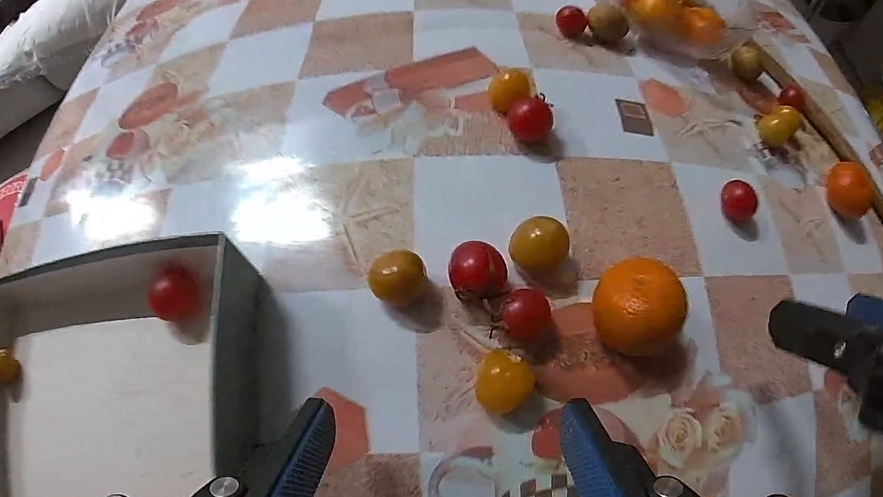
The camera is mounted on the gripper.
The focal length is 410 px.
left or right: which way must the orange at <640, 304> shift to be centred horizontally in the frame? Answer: Left
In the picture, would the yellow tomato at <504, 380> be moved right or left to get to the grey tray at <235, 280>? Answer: Left
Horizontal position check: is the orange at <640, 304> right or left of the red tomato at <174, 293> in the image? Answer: Right
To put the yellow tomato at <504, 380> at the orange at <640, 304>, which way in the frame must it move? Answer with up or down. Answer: Up
